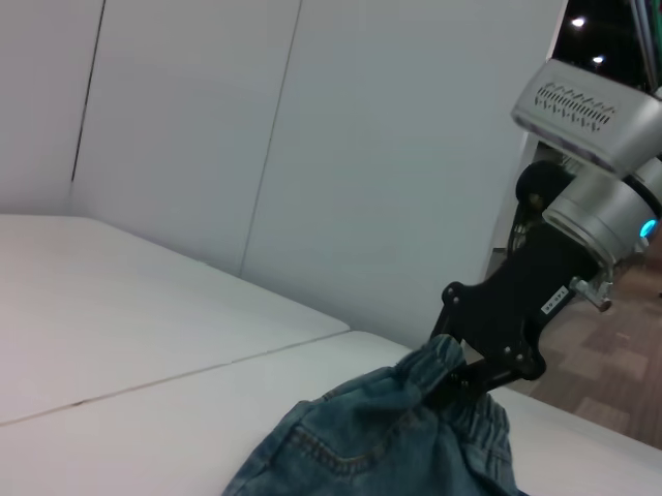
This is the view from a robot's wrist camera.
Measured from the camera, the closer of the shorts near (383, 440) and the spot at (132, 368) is the shorts near (383, 440).
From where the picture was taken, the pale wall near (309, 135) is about 102 cm away.
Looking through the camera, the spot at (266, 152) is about 106 cm away.
